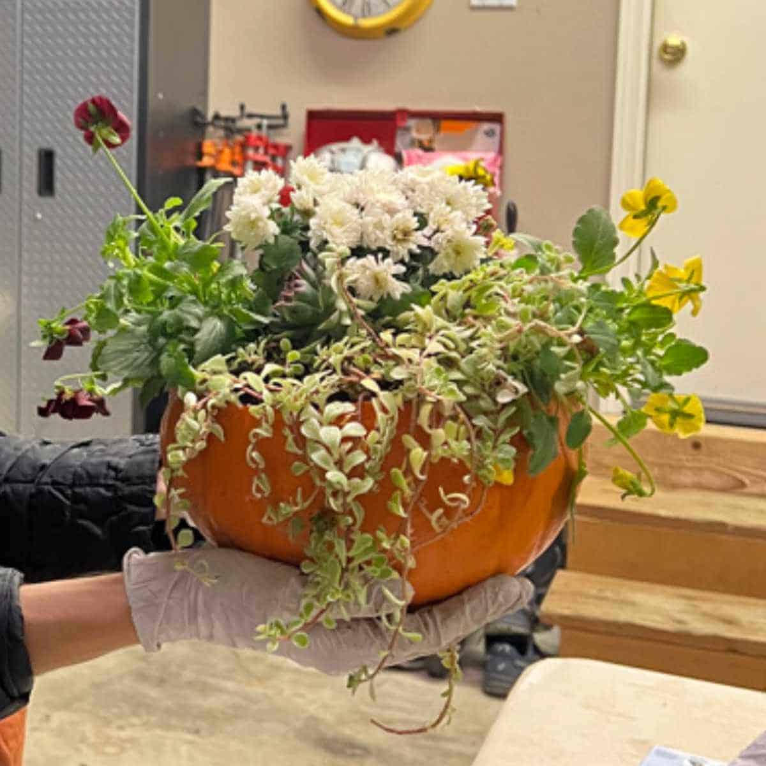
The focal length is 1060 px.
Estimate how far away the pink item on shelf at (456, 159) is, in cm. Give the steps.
Edges: (403, 150), (500, 176)
Actual size ~ 29.9 cm
Apparent size = sqrt((500 - 403)**2 + (176 - 150)**2) = 100 px
Distance from the camera = focal length * actual size / apparent size = 1060 * 29.9 / 100 = 316.9 cm
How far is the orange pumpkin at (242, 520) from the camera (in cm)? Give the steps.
Edges: (160, 452), (568, 510)
Actual size ~ 30.4 cm
Apparent size = sqrt((568 - 160)**2 + (510 - 452)**2) = 412 px
Distance from the camera = focal length * actual size / apparent size = 1060 * 30.4 / 412 = 78.2 cm
